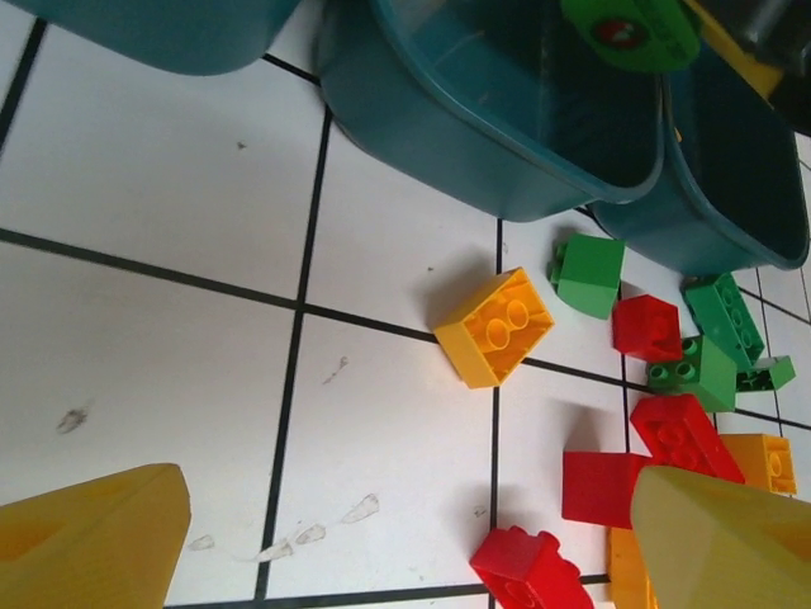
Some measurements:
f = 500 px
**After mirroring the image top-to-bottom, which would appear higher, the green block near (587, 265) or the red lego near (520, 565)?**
the red lego

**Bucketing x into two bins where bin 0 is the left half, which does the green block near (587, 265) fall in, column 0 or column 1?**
column 1

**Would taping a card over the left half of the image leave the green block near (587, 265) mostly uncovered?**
yes

